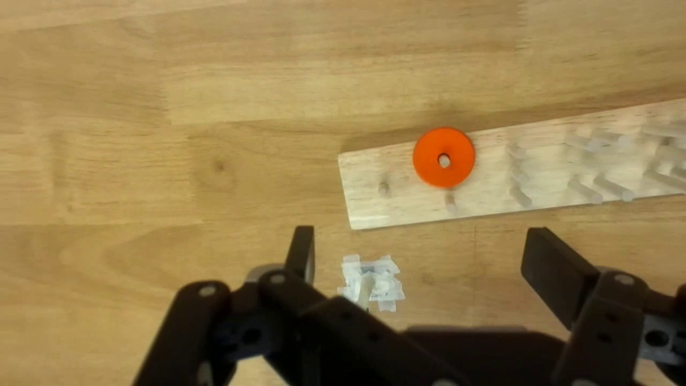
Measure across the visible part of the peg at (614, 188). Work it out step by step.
Physical span ≈ 2.6 cm
Edge pixels: (595, 177), (633, 199)
Apparent span = √((633 - 595)² + (199 - 177)²) = 44 px
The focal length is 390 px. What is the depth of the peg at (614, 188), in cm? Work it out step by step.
Distance = focal length · physical span / apparent span = 390 · 2.6 / 44 = 23.0 cm
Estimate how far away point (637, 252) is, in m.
0.25
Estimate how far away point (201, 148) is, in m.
0.29
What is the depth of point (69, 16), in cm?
29.0
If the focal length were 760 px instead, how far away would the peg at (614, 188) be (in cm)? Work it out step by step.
Distance = focal length · physical span / apparent span = 760 · 2.6 / 44 = 44.9 cm
